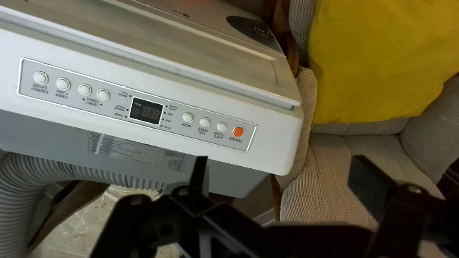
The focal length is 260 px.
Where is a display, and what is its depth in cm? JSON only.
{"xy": [146, 112], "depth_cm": 36.6}
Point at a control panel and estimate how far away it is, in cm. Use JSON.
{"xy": [109, 109], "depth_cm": 35.7}
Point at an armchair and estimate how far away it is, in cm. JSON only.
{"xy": [323, 178], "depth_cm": 79.5}
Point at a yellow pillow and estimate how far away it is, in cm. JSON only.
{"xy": [380, 61], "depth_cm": 62.8}
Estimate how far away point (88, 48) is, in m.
0.339
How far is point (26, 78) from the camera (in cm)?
32.8
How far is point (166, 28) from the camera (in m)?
0.434
